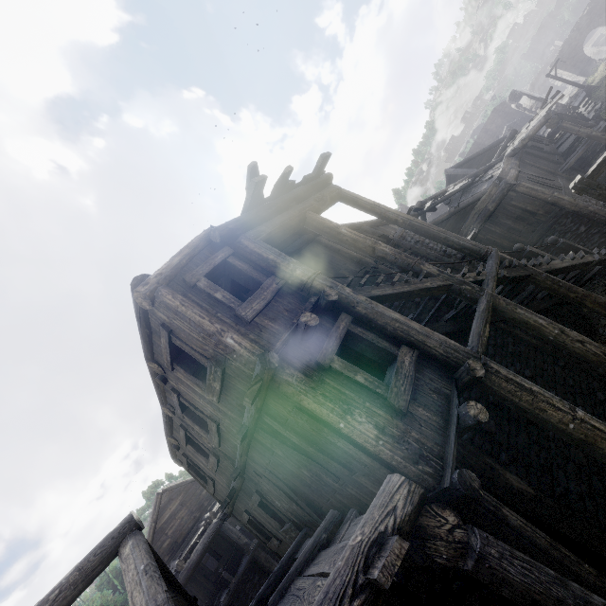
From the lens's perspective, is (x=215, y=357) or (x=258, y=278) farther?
(x=258, y=278)

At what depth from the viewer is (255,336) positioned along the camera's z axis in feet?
16.5

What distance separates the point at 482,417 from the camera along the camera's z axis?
418 centimetres

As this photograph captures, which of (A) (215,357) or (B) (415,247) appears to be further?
(B) (415,247)

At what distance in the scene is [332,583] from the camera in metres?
2.67

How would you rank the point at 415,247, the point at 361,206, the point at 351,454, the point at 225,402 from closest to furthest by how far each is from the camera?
the point at 351,454 → the point at 225,402 → the point at 361,206 → the point at 415,247

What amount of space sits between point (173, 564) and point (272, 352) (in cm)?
1713

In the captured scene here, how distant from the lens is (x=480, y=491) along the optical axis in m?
3.52

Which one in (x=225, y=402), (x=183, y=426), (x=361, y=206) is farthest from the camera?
(x=361, y=206)

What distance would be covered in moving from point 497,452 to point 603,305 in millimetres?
4806

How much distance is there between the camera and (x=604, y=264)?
10352 millimetres

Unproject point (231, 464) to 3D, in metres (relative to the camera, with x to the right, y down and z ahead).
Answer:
(-1.83, 4.13, 7.74)

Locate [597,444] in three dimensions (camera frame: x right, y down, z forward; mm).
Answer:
(4510, 2172, 4648)

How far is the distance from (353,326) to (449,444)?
7.72 ft

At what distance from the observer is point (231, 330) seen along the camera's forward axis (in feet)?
16.1

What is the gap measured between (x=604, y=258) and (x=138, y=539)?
1475 cm

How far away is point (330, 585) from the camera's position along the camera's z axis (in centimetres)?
266

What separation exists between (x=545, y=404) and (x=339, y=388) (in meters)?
3.37

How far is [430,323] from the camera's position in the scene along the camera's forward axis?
9.27m

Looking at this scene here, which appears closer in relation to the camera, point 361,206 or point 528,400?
point 528,400

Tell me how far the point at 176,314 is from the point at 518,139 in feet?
70.2

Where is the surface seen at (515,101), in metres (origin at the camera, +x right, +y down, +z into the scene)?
(25.52, -24.16, 36.38)

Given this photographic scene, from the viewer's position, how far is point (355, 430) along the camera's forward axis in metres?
4.13
